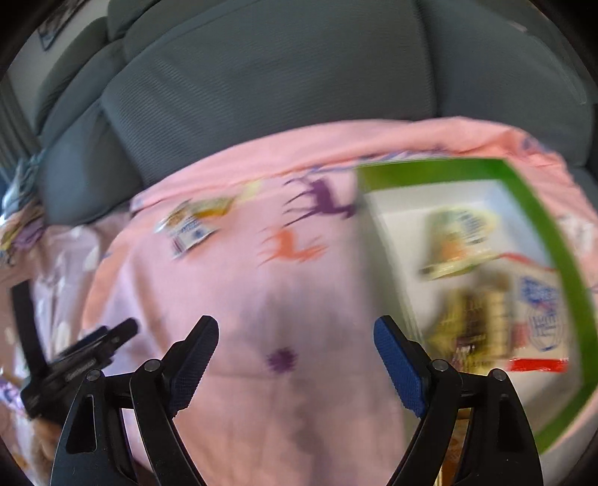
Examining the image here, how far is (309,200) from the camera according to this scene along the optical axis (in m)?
0.291

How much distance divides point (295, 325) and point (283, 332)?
0.042 feet

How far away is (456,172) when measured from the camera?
0.621 ft

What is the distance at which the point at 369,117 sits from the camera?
325mm

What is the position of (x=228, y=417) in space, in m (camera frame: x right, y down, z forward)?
(-0.061, 0.143, 0.161)

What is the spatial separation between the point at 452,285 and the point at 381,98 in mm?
318

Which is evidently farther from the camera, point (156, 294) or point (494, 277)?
point (156, 294)

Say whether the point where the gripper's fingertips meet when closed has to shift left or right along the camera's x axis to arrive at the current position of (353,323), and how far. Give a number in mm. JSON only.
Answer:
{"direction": "right", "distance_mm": 47}

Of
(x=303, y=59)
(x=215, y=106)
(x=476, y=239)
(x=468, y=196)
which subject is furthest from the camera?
(x=215, y=106)

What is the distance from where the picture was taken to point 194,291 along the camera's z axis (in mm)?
254

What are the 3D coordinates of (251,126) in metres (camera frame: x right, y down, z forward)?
(-0.076, -0.215, 0.338)

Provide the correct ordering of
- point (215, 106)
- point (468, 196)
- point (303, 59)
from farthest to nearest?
point (215, 106) > point (303, 59) > point (468, 196)

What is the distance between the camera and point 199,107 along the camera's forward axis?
315 millimetres

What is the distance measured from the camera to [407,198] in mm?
219

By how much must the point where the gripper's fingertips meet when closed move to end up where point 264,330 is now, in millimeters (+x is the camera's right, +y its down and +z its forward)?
(-31, 33, 75)

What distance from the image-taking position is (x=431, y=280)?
18.7cm

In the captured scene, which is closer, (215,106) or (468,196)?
(468,196)

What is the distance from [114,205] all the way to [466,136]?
2.589 ft

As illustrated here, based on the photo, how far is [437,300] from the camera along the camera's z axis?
176 millimetres

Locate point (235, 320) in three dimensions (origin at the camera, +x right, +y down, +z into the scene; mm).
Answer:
(-61, 65, 218)

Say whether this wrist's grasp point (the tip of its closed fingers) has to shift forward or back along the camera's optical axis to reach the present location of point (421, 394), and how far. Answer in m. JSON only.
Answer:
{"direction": "back", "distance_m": 0.070}

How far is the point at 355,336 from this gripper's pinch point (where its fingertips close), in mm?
77

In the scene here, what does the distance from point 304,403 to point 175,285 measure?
21.1cm

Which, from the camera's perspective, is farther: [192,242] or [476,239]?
[192,242]

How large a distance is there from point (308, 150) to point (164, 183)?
1.025 ft

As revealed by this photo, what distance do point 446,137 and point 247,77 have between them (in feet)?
1.076

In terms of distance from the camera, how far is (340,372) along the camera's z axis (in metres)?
0.167
